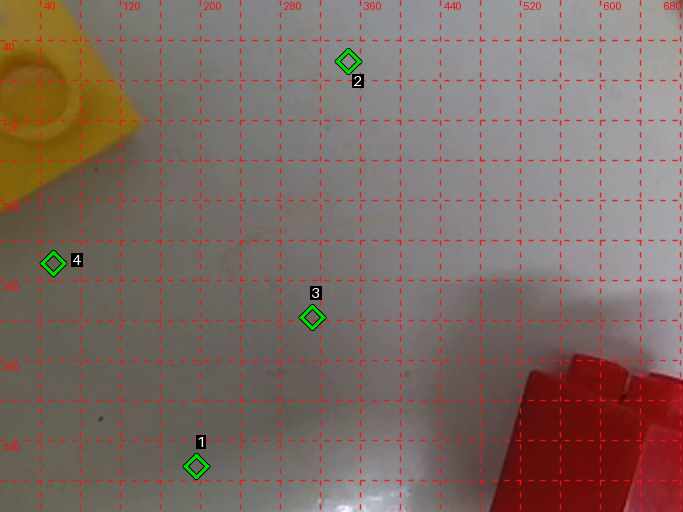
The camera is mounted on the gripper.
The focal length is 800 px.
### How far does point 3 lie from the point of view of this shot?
11.9 cm

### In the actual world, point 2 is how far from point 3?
3.7 cm

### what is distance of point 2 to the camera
11.7 cm

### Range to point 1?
11.5 cm

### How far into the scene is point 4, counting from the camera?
10.8 cm

